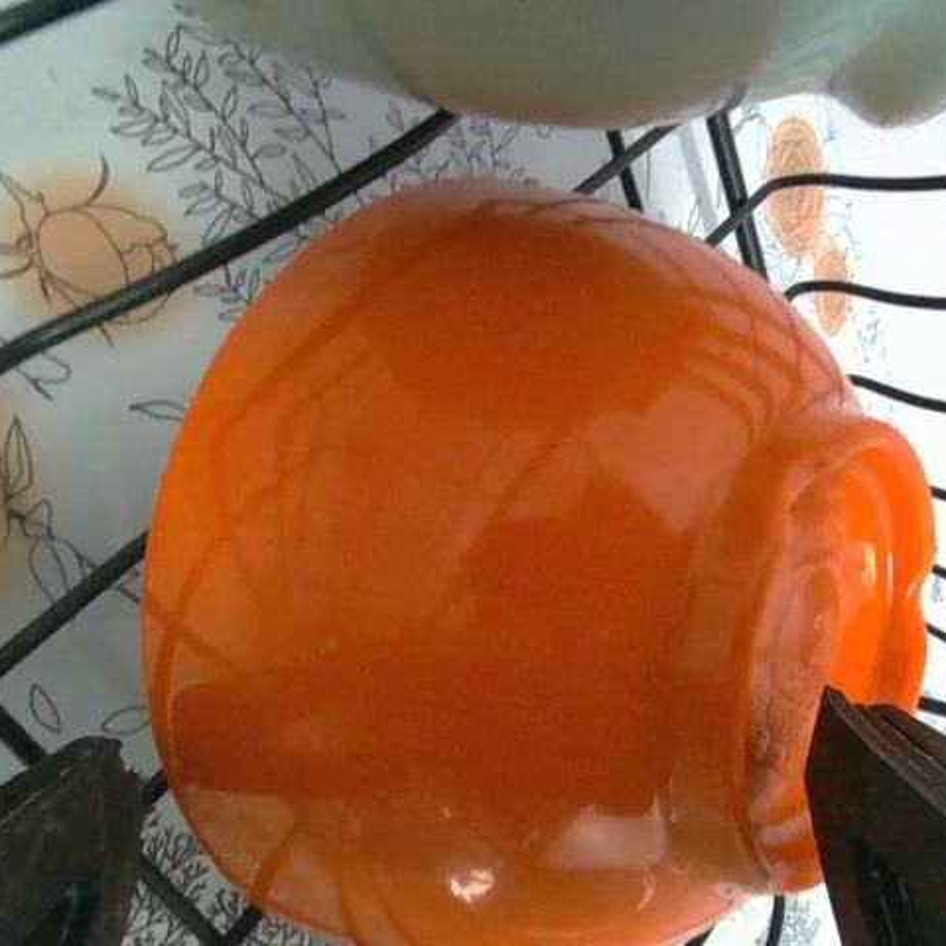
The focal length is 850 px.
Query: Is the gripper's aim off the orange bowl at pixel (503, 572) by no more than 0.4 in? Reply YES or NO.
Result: NO
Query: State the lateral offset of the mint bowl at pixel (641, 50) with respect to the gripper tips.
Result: right: 1.3 cm
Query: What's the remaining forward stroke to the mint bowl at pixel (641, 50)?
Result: 0.7 cm
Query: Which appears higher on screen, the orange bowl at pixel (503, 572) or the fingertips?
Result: the orange bowl at pixel (503, 572)
